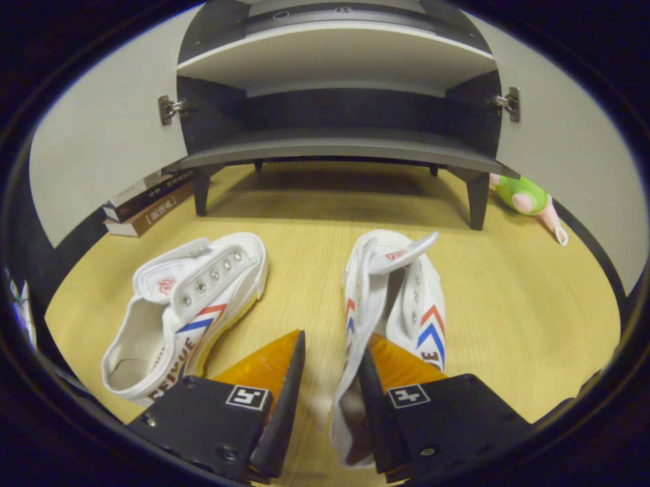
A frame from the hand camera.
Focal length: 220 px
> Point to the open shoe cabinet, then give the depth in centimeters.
336,145, 21.2cm
